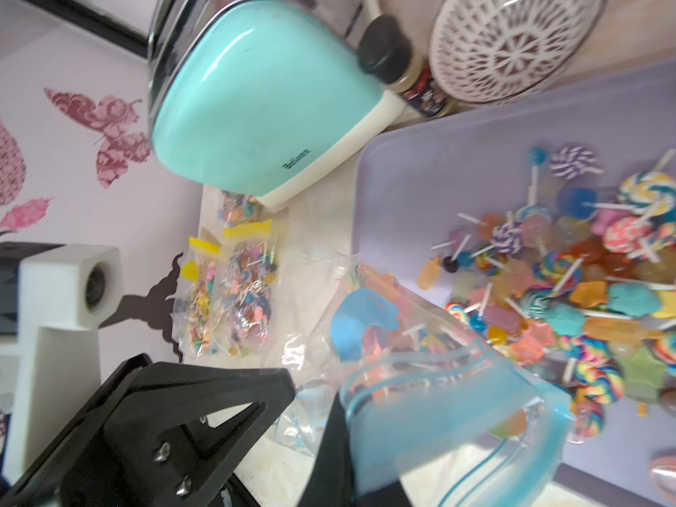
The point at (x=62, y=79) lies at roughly 54 centimetres from the camera.
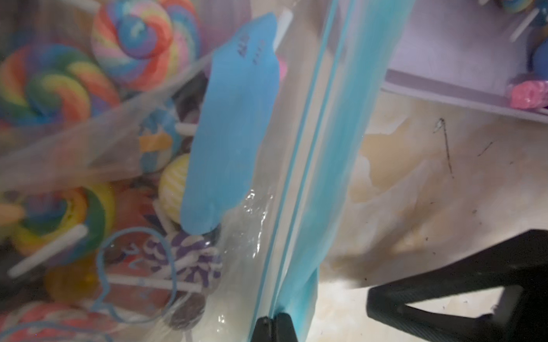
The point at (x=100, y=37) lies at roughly 6 centimetres from the camera.
